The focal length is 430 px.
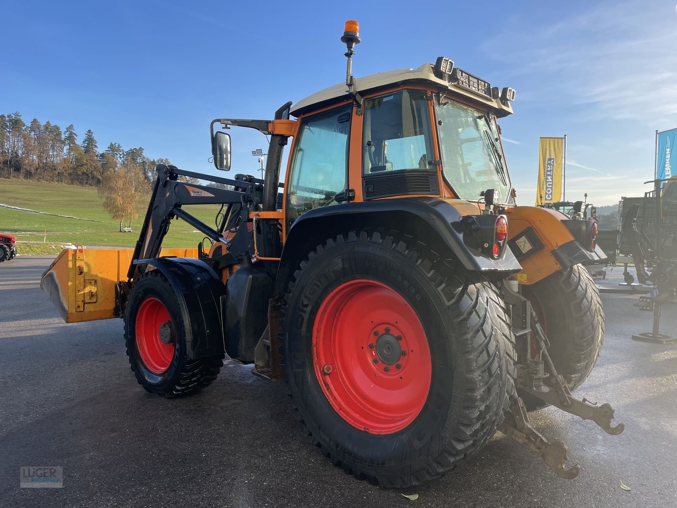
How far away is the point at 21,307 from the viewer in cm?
818

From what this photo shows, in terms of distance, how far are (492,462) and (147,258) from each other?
403cm

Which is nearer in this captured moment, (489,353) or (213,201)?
(489,353)

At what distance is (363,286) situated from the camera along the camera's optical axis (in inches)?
110

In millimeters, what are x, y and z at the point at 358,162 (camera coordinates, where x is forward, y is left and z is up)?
(3021, -141, 644)

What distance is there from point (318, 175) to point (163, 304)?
1.92 meters

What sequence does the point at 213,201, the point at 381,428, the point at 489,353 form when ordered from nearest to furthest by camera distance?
1. the point at 489,353
2. the point at 381,428
3. the point at 213,201

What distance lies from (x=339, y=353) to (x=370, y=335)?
292 millimetres

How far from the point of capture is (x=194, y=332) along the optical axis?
3.70 meters

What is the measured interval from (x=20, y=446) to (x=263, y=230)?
2.33m

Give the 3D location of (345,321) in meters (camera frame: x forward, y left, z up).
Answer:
(2.99, -0.05, -0.47)

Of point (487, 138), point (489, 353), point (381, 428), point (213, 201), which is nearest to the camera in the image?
point (489, 353)

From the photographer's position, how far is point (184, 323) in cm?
370

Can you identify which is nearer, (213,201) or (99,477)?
(99,477)

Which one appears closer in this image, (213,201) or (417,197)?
(417,197)

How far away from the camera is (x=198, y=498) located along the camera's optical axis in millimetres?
2445

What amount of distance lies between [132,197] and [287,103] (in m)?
45.2

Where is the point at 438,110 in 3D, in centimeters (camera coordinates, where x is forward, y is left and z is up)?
(286, -66, 95)

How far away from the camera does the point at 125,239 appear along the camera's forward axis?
34938 millimetres

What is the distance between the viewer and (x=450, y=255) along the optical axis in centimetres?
244

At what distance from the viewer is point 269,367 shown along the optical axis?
11.2 feet

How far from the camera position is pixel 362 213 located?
9.02 ft

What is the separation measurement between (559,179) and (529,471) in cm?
1995
